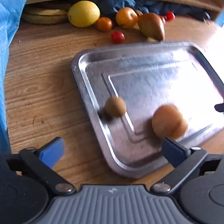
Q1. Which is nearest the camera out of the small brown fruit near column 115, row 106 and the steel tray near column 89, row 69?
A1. The small brown fruit.

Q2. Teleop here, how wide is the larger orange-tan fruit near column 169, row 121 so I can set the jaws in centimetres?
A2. 4.4 cm.

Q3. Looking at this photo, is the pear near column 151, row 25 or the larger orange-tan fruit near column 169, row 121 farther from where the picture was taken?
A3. The pear.

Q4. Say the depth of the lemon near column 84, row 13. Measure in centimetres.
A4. 27.7 cm.

